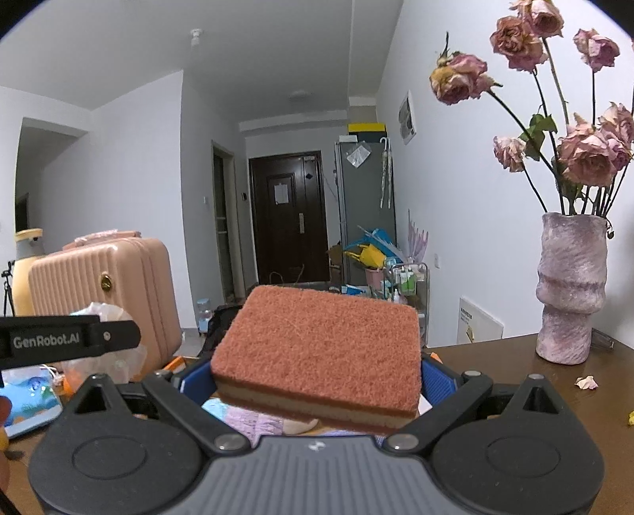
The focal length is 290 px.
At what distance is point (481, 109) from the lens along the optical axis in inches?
34.21

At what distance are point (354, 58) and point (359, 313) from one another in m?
3.030

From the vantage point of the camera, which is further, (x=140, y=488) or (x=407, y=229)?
(x=407, y=229)

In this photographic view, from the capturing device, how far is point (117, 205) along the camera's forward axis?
7.999ft

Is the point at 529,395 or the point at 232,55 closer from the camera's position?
the point at 529,395

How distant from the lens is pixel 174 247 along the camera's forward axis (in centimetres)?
253.5

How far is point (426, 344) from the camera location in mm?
1961

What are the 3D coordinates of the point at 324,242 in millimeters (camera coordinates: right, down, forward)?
(102, -699, 4721)

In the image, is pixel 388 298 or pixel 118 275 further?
pixel 388 298

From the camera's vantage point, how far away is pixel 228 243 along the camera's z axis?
3918 millimetres

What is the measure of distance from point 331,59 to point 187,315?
3019 mm

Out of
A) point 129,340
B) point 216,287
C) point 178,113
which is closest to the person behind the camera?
point 129,340

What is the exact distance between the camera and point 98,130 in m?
2.266

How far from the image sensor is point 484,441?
5.0 cm

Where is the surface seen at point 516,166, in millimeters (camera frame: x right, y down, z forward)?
(329, -199, 378)

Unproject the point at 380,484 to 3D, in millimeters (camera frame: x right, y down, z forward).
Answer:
(11, 35, 43)

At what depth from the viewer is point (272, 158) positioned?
4.431m

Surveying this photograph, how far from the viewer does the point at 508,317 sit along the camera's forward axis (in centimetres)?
89.9

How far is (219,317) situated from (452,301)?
1.174 metres

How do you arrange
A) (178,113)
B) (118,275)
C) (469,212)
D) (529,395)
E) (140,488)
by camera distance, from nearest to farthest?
(140,488) < (529,395) < (118,275) < (469,212) < (178,113)

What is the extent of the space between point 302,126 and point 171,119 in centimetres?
238.2

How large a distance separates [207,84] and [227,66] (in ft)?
1.452

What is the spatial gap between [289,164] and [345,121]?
1133 millimetres
